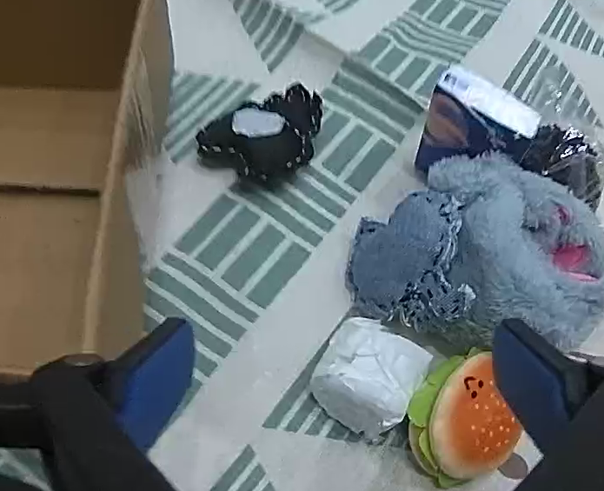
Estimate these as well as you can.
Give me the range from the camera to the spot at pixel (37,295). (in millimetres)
276 millimetres
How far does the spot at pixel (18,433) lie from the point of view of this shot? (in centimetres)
8.7 centimetres
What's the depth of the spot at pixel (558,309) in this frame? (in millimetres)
253 millimetres
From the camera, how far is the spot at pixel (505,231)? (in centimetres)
26.1 centimetres
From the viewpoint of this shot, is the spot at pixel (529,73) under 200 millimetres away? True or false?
False
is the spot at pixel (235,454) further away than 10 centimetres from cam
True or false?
True
